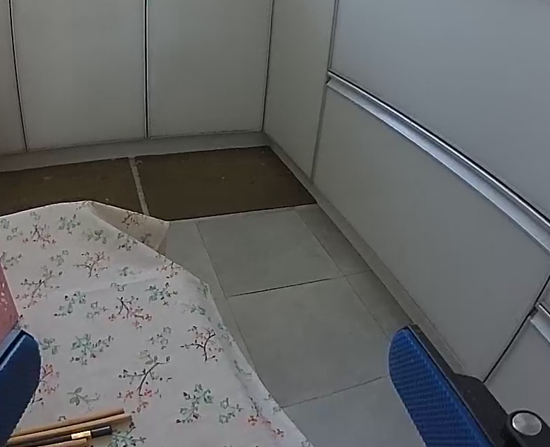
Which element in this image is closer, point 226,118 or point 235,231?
point 235,231

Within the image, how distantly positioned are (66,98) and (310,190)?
31.73 inches

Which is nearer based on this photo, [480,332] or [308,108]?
[480,332]

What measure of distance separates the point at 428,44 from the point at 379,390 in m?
0.642

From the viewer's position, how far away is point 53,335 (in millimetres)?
469

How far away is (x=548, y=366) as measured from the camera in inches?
21.08

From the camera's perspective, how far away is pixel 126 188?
49.68 inches

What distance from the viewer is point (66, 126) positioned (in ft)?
4.070

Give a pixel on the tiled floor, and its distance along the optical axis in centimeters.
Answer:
(294, 270), 104.8 centimeters

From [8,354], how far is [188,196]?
1.199 m

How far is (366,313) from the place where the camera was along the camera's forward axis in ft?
3.123

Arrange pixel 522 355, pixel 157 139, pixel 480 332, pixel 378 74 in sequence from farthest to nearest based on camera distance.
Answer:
1. pixel 157 139
2. pixel 378 74
3. pixel 480 332
4. pixel 522 355

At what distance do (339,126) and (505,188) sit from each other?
52.3cm

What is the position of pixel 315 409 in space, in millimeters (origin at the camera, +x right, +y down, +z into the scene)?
(81, 333, 733)

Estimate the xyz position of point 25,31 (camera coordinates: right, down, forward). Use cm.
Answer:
(-70.4, -56.0, 101.7)

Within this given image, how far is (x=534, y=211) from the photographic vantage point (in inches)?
21.81

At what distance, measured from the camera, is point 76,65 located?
114.0cm

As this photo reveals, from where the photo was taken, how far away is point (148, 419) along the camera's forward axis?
1.318 ft
